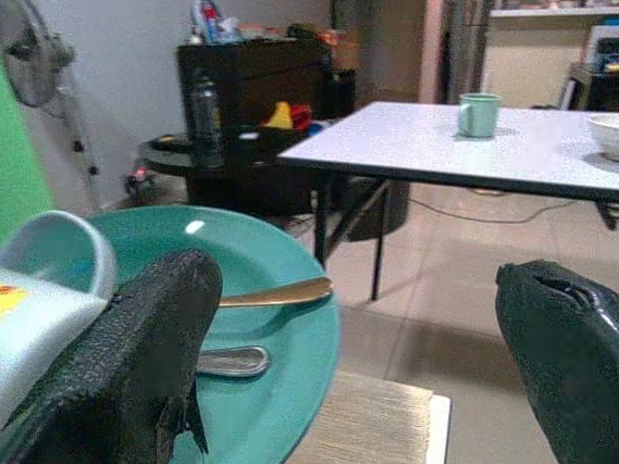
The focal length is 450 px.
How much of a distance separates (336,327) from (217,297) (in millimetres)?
90

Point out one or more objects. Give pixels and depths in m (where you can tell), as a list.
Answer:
- silver spoon (232, 360): 0.187 m
- tipped pale mug (46, 278)
- plate (269, 415): 0.157 m
- gold utensil (275, 292): 0.202 m

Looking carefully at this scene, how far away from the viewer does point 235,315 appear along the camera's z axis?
0.700ft

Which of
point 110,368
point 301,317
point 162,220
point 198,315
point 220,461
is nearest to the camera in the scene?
point 110,368

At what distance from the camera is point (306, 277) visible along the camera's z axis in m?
0.21

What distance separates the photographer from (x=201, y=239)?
0.813ft

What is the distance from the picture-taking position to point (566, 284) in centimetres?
7.7

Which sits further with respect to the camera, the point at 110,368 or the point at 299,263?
the point at 299,263

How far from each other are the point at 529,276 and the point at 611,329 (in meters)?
0.02

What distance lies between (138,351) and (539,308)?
0.229 ft

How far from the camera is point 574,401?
0.233ft

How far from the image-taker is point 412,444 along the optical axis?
0.731 ft

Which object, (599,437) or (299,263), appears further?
(299,263)

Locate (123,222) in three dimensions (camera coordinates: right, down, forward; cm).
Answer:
(-10.4, -0.5, 25.3)

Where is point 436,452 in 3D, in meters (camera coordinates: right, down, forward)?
(0.064, 0.111, 0.219)

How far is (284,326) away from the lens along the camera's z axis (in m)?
0.20

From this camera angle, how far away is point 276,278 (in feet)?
0.72
